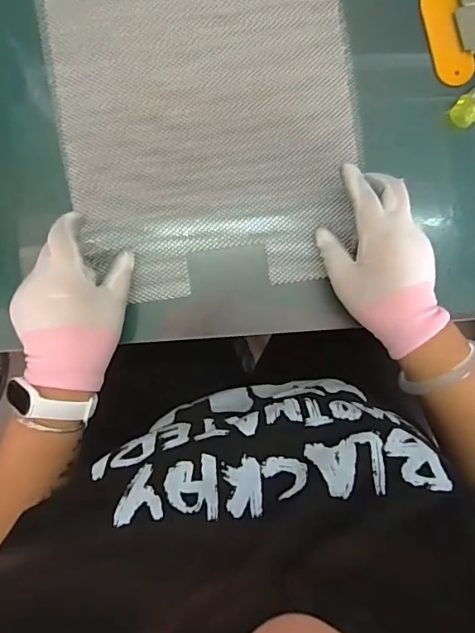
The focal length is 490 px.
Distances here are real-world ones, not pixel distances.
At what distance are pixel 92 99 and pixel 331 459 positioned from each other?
1.169ft

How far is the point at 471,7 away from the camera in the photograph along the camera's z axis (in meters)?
0.460

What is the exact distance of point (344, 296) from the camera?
17.41 inches

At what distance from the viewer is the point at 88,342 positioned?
0.406 m

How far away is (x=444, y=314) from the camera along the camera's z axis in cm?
42.5

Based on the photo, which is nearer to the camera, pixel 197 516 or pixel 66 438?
pixel 197 516

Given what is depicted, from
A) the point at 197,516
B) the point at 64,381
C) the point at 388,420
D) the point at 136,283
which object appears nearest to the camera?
the point at 197,516

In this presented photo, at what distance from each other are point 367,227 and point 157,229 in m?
0.190

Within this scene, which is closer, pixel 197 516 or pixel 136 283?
pixel 197 516

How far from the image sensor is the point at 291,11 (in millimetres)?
455

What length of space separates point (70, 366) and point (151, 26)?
12.36 inches

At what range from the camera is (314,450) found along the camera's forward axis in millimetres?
318

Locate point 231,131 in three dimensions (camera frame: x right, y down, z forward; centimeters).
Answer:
(-0.6, -17.7, 46.4)

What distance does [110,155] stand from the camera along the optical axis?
43.9cm

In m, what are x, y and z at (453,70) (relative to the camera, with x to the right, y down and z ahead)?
(0.210, -0.238, 0.470)

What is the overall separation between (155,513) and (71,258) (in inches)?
8.43

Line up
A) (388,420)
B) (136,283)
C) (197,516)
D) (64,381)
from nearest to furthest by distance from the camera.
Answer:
(197,516) < (388,420) < (64,381) < (136,283)

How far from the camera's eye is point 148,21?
44.1cm

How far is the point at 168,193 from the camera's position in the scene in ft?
1.508

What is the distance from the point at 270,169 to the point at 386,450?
0.924 feet

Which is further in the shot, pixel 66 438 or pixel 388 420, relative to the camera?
pixel 66 438

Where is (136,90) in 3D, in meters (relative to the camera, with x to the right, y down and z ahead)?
(-0.092, -0.206, 0.443)

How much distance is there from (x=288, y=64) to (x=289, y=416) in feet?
1.089
